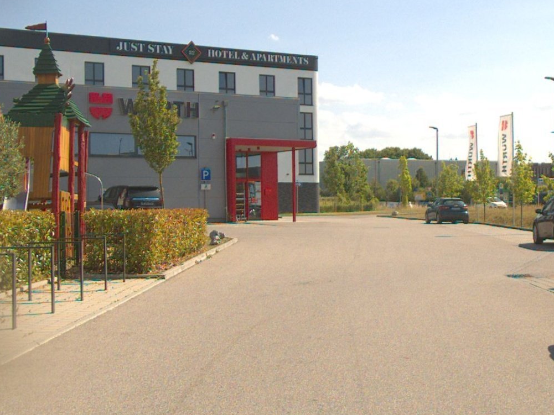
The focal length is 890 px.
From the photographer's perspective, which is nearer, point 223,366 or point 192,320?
point 223,366

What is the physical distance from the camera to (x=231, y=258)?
21.7m

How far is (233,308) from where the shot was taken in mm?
11972

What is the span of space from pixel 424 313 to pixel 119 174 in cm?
3588

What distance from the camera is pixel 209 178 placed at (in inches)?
1897

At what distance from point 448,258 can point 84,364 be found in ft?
47.4

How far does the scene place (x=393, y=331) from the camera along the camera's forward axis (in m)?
9.81

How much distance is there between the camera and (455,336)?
9492 millimetres

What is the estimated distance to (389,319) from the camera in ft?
35.9

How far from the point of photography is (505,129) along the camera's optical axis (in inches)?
2321

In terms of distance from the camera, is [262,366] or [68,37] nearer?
[262,366]

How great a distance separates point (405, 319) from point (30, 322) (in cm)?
440

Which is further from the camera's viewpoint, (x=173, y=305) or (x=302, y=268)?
(x=302, y=268)

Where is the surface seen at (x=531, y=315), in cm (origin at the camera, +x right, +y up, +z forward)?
(322, -131, 1125)

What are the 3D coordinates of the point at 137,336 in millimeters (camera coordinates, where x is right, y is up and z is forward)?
(-1462, -1289, 9485)

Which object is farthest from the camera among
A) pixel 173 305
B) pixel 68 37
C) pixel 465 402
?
pixel 68 37

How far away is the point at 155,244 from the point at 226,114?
32.5 metres

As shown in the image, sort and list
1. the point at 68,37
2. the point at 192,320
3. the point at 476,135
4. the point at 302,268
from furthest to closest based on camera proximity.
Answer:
the point at 68,37 → the point at 476,135 → the point at 302,268 → the point at 192,320

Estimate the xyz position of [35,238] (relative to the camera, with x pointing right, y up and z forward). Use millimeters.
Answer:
(-3984, -490, 14960)

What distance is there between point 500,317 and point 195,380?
5.08 m

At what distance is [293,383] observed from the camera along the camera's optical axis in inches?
283

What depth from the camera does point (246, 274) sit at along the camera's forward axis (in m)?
17.1

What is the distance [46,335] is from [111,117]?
37.1 m
